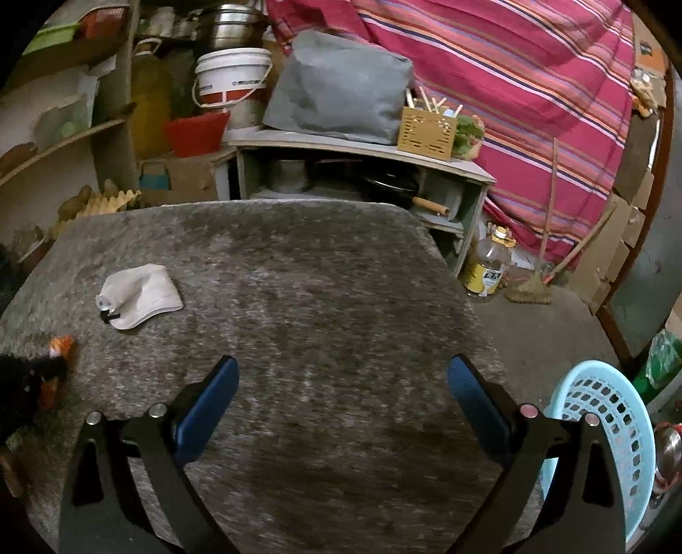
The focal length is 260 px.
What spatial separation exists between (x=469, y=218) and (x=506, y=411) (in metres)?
0.76

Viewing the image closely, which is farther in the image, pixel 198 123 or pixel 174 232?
pixel 198 123

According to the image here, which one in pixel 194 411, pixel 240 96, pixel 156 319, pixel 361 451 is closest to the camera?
pixel 194 411

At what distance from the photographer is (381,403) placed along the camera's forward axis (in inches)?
6.82

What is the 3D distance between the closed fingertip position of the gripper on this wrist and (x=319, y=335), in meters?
0.09

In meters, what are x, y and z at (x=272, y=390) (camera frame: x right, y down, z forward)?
(-0.051, 0.081, 0.175)

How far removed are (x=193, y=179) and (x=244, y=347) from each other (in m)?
0.63

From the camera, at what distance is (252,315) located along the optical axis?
230mm

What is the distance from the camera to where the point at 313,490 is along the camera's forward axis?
121 mm

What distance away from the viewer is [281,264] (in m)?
0.29

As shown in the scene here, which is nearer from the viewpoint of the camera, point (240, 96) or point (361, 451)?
point (361, 451)

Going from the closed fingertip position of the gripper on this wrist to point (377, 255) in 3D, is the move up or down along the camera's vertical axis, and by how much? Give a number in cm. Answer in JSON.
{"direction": "up", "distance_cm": 6.6}

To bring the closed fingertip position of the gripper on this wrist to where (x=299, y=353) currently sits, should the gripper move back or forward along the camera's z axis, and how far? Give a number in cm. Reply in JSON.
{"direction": "forward", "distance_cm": 7.4}

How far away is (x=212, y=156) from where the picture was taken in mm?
625

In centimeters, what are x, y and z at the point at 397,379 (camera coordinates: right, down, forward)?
(4.3, 7.7, 19.0)

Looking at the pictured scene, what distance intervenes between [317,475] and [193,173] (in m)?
0.75

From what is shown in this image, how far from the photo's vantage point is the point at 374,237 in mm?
348

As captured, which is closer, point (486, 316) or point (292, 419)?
point (292, 419)

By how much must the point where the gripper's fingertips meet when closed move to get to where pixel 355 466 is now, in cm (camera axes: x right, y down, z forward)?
(0.7, 8.2, 0.6)

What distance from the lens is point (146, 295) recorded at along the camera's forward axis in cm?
20.9

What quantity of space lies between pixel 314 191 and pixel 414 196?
33.7 cm

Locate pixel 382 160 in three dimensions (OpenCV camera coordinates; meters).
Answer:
(0.130, -0.385, 0.776)

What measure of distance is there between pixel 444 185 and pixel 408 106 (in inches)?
10.69

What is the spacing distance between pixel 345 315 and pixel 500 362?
0.507 ft

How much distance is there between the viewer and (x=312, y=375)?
0.618 ft

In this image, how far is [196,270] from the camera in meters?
0.27

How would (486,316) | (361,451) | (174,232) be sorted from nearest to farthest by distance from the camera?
(361,451) → (174,232) → (486,316)
